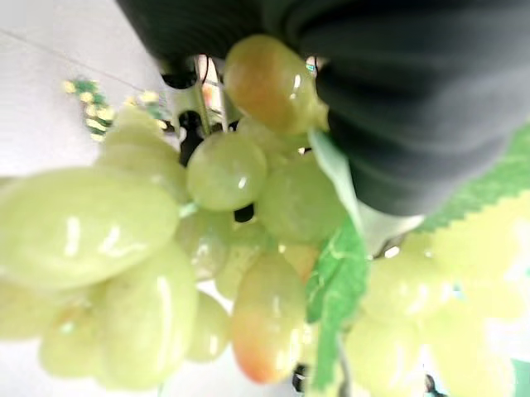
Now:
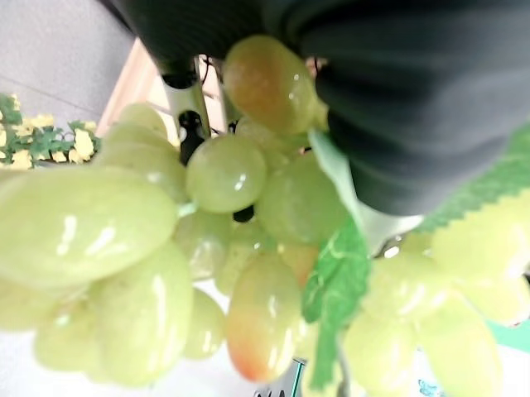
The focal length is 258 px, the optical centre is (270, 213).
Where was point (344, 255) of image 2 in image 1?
moved
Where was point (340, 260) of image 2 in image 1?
moved
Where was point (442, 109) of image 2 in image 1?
on the gripper
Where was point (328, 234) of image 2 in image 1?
moved
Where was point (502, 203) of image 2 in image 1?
moved
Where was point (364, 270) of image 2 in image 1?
moved
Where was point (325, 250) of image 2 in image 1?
moved
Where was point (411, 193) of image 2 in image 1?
on the gripper
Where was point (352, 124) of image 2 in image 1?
on the gripper
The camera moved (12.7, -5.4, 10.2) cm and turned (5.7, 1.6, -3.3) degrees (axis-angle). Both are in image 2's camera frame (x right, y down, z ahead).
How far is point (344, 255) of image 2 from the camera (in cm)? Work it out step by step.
In image 1: it moved, so can't triangulate
Depth ≈ 8.6 cm
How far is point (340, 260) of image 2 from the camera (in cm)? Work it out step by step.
In image 1: it moved, so can't triangulate
Depth ≈ 8.7 cm
